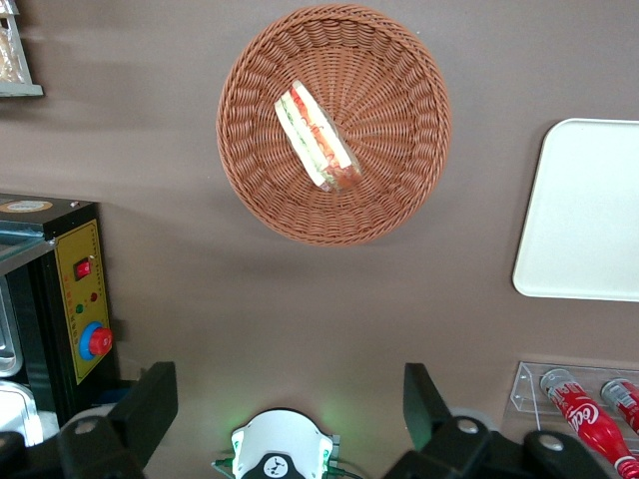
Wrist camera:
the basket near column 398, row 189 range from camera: 20.8 inches
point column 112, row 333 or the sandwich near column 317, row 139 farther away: point column 112, row 333
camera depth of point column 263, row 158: 21.3 inches
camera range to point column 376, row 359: 26.1 inches
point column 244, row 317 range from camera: 25.3 inches
